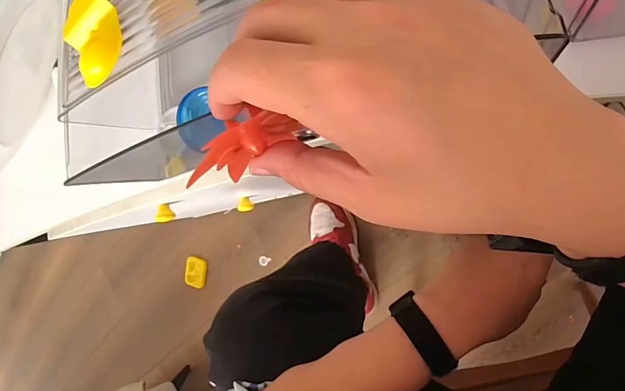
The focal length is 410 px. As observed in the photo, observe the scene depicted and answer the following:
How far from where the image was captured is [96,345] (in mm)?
1387

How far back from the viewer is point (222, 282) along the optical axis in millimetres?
1161

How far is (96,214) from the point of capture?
2.066ft

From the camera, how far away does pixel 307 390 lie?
0.32 metres

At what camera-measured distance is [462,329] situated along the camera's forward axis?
0.29 meters

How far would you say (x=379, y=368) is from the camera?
0.974 feet

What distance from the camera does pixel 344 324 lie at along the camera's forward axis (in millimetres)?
571
